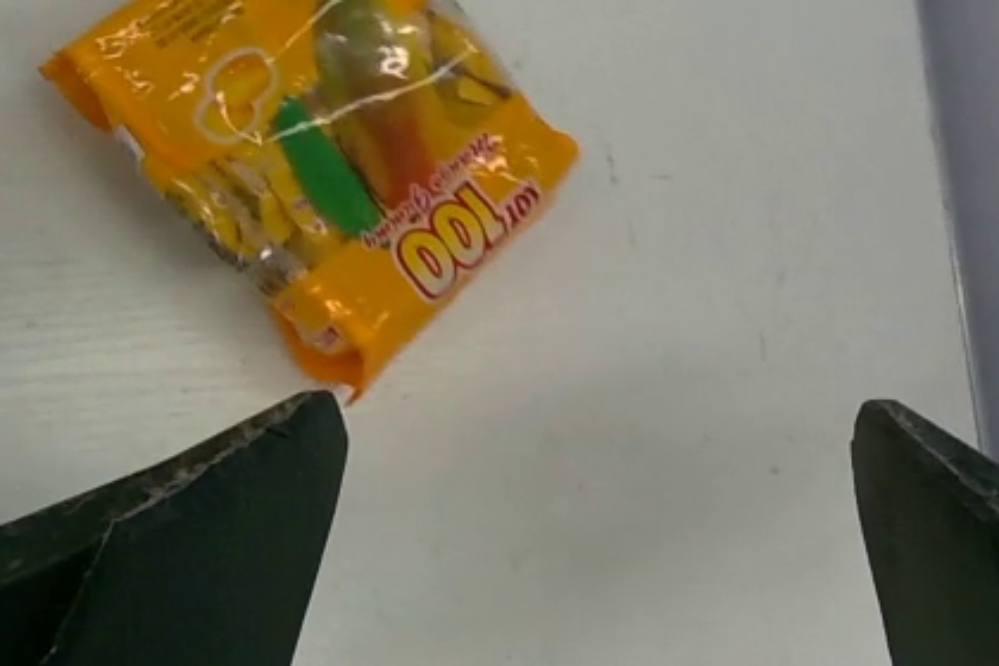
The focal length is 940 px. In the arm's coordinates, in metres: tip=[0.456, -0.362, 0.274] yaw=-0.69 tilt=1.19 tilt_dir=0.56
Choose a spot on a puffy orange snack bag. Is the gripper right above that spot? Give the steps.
Puffy orange snack bag: at (303, 91)
Going straight down, the gripper lands at: (195, 459)
Gap right in the picture ≈ 0.010 m
Gap up in the picture ≈ 0.126 m
Picture right, in the arm's axes = (cos(yaw), sin(yaw)) = (cos(-0.69), sin(-0.69)) = (0.771, -0.637)
Picture up, in the arm's axes = (-sin(yaw), cos(yaw)) = (0.637, 0.771)
Move = gap right × picture right + gap up × picture up = 0.010 × (0.771, -0.637) + 0.126 × (0.637, 0.771) = (0.088, 0.091) m
Target = tip + move = (0.456, -0.362) + (0.088, 0.091) = (0.544, -0.271) m
Distance to move = √(0.088² + 0.091²) = 0.127 m
Lined up (within 0.02 m)? 0.127 ≥ 0.02, so no
